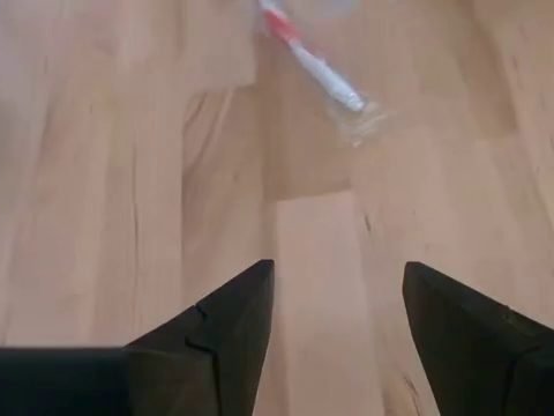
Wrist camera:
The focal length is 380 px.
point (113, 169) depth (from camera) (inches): 9.0
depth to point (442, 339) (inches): 3.1
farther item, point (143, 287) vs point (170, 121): point (170, 121)
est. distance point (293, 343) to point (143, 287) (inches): 3.3
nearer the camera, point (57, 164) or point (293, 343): point (293, 343)
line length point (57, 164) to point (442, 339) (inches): 9.4
